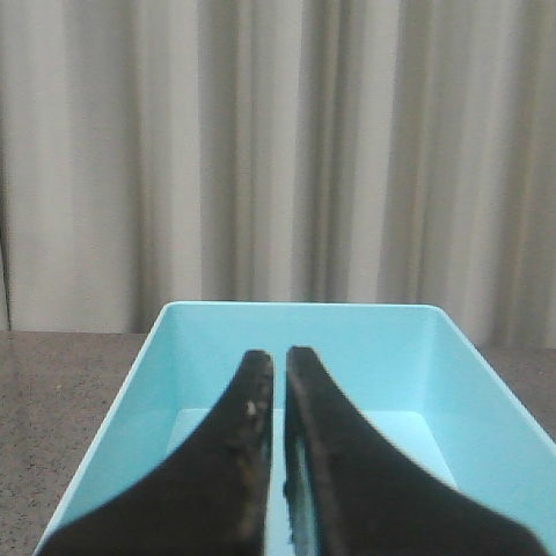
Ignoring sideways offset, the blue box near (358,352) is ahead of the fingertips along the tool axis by 0.341 meters.
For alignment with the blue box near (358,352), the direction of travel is right.
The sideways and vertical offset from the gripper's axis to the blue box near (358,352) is 0.076 meters right and 0.184 meters down.
